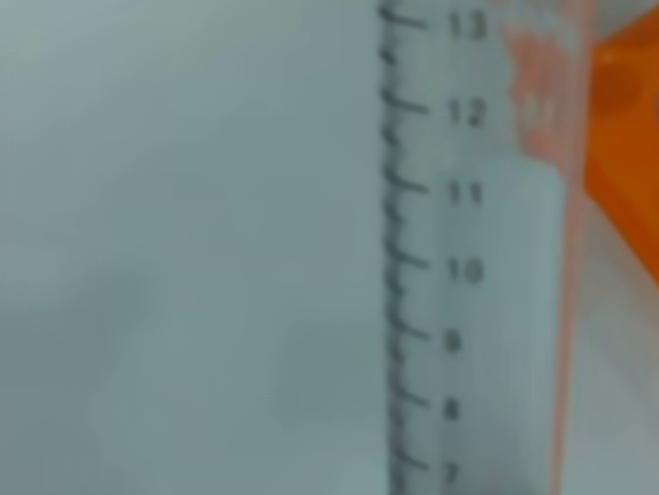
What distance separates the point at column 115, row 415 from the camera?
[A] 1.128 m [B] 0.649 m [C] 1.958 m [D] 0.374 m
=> D
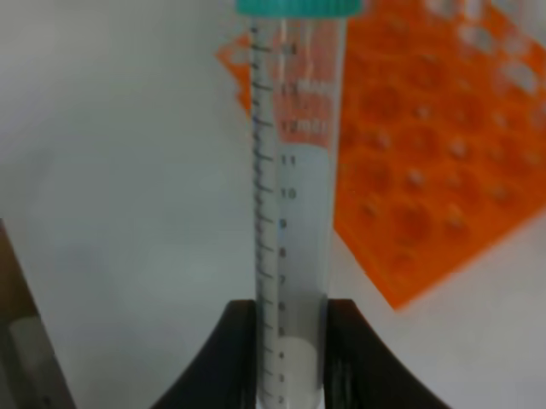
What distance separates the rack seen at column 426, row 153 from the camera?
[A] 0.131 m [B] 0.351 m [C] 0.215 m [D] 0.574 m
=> B
